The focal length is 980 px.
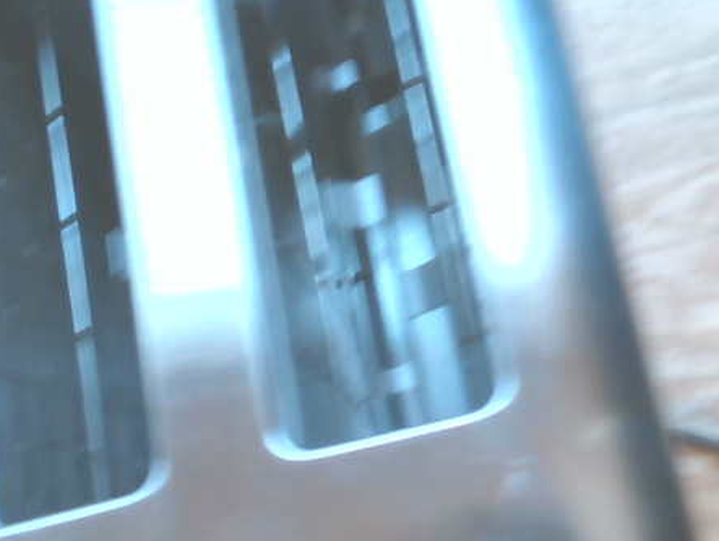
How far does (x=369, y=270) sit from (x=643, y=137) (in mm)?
151

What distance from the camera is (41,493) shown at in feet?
0.655

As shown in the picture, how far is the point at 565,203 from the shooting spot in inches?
6.50

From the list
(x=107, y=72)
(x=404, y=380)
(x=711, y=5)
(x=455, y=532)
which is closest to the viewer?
(x=455, y=532)

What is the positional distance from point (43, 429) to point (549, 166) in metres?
0.122

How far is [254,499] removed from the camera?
0.153m

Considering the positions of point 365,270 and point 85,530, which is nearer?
point 85,530

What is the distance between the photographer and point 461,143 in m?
0.167

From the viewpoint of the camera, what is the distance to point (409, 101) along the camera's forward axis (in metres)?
0.250

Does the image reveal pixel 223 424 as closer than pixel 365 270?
Yes

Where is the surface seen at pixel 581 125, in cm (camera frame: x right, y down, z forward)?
(3.9, -2.5, 17.1)

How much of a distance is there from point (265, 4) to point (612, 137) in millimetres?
155

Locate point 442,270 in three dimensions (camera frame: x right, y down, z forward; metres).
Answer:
(0.020, 0.000, 0.238)

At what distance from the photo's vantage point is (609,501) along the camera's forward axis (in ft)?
0.491

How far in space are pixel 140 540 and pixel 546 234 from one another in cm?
8.1

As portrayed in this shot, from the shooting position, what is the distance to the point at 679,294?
1.091ft

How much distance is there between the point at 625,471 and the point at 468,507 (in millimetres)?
25

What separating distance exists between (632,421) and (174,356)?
74mm

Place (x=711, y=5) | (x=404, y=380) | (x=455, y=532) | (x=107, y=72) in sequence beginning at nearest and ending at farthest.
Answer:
1. (x=455, y=532)
2. (x=107, y=72)
3. (x=404, y=380)
4. (x=711, y=5)

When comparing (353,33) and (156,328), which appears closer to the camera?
(156,328)

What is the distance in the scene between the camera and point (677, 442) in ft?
1.051

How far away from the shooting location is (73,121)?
0.801 ft

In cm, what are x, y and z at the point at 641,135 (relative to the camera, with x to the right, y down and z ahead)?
(10.0, -4.8, 34.8)
